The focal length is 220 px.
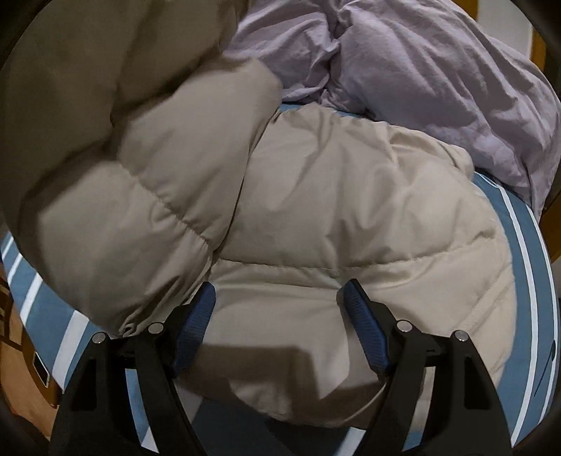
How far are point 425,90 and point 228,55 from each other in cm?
34.1

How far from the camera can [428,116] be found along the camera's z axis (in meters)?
0.260

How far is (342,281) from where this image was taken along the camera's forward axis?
0.113 m

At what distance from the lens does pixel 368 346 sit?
0.073 meters

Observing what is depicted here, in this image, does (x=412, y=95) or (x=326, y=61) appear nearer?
(x=412, y=95)

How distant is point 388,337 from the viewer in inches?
2.58

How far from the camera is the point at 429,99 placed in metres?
0.235

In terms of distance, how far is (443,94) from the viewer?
0.217 metres

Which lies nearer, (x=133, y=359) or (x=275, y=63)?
(x=133, y=359)

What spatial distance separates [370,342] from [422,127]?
36.5cm

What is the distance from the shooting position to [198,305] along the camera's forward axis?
0.089 m

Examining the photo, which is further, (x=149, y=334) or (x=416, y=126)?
(x=416, y=126)

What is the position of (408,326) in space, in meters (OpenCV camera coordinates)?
(0.050, 0.039, 0.067)

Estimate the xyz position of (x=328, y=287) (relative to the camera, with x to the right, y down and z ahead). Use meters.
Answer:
(0.027, 0.033, 0.114)

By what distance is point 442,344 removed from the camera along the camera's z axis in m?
0.057

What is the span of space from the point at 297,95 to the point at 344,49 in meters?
0.129

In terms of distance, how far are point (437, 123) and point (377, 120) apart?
0.112 m
